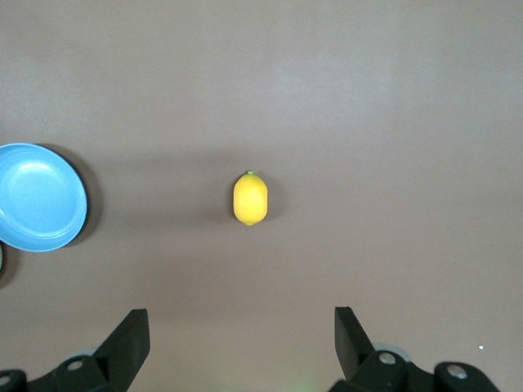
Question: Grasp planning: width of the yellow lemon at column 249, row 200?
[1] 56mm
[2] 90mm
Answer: [1] 56mm

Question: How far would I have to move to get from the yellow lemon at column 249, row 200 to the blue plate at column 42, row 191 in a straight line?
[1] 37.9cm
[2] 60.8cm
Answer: [1] 37.9cm

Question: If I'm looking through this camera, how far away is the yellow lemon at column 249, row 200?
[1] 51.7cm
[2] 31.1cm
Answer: [1] 51.7cm

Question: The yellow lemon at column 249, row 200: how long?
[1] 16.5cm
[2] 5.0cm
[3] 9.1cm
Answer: [3] 9.1cm

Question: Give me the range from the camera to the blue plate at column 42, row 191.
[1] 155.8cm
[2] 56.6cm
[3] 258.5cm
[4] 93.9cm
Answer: [2] 56.6cm

